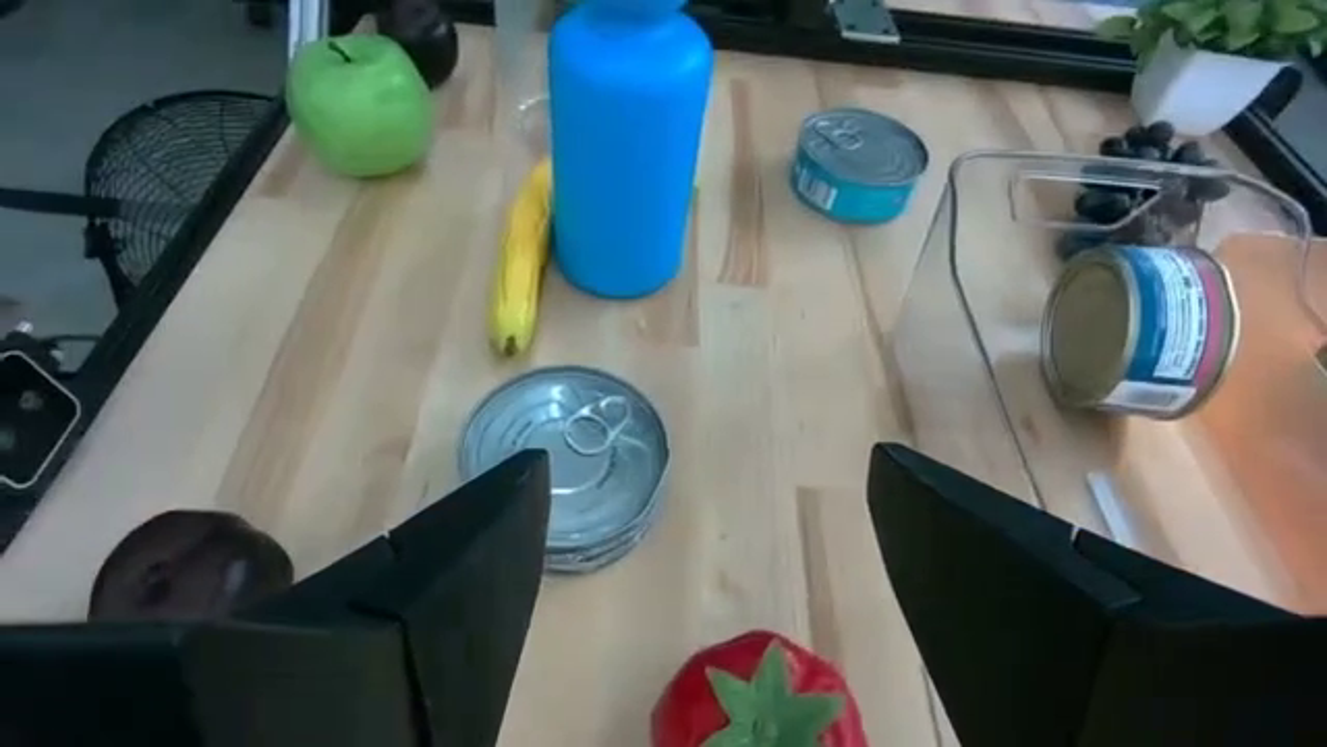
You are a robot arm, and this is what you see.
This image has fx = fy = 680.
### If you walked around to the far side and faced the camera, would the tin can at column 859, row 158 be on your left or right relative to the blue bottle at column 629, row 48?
left

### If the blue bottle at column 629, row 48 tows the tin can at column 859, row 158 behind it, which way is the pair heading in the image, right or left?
left

